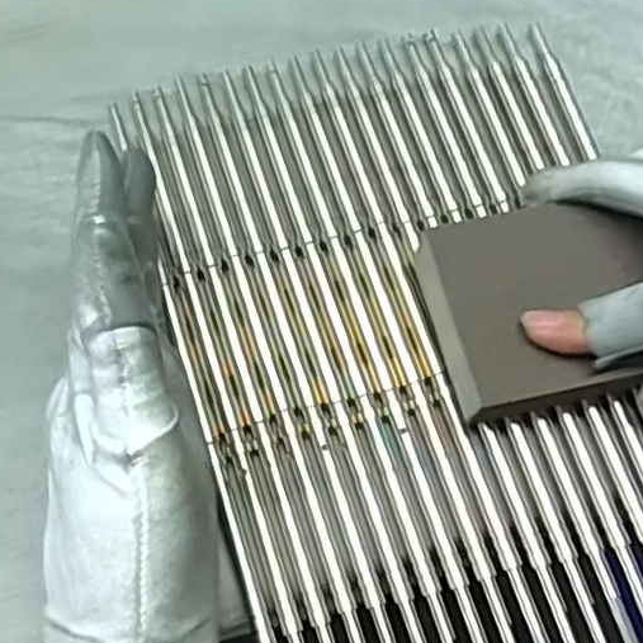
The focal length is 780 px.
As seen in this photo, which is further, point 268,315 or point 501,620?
point 268,315

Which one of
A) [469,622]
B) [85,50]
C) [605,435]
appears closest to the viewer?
[469,622]

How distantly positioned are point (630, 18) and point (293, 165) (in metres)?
0.17

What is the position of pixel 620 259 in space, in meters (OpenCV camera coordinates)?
(0.103, -0.021, 0.284)

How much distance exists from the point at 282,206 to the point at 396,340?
72 mm

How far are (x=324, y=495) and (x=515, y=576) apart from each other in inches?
2.80

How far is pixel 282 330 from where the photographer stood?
0.30m

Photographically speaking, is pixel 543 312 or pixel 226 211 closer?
pixel 543 312

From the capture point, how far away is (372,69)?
1.148ft

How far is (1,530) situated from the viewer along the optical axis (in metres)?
0.27

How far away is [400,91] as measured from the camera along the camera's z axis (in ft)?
1.13

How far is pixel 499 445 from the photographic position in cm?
28.7

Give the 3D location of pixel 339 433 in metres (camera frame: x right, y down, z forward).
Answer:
(0.006, 0.041, 0.284)

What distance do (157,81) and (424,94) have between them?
114 millimetres

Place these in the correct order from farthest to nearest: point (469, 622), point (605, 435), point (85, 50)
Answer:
point (85, 50)
point (605, 435)
point (469, 622)

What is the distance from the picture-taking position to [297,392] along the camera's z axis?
288 mm

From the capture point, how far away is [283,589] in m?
0.26

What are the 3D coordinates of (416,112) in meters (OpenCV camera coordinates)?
(0.039, -0.087, 0.342)

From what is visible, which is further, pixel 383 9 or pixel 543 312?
pixel 383 9

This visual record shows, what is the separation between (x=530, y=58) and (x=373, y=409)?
0.17 meters

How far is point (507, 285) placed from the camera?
0.28 m

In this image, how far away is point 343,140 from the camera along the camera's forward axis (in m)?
0.33
